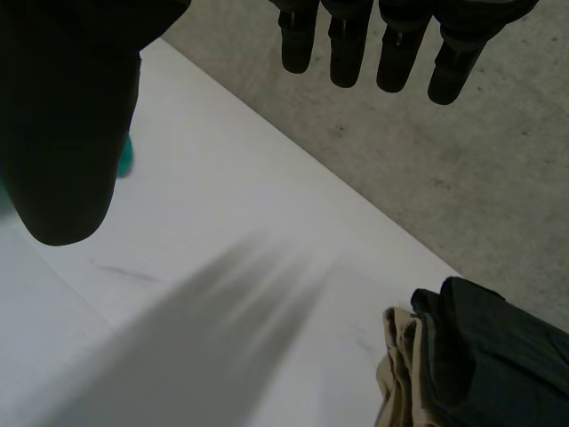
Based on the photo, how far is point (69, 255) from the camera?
0.227 metres

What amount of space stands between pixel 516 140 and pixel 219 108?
1.621 ft

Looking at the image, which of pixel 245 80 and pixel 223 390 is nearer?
pixel 223 390

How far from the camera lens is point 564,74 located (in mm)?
515

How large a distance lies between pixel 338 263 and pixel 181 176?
0.203 metres

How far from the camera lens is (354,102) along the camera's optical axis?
2.107 feet

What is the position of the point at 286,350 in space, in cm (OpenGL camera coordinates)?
(0.4, -10.7, -26.6)

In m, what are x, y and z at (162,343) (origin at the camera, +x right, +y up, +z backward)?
(-0.073, -0.082, -0.215)

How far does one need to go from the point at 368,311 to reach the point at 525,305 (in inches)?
16.85

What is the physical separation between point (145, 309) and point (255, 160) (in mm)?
324

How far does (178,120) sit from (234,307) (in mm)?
299

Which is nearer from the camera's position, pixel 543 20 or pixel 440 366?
pixel 440 366

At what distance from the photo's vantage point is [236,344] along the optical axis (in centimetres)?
24.5

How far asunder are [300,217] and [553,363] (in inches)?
11.30

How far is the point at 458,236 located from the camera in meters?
0.633

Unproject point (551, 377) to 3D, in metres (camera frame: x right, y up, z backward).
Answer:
(0.162, -0.100, -0.208)

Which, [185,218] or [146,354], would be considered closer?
[146,354]

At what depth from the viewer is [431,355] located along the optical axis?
26.9 cm

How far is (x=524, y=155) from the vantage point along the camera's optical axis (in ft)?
1.838

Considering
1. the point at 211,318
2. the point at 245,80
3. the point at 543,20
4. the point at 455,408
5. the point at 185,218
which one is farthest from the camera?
the point at 245,80

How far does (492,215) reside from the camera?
0.602 metres

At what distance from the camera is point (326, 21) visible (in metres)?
0.622

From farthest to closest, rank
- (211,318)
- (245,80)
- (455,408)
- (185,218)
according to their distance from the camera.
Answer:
(245,80) → (185,218) → (211,318) → (455,408)
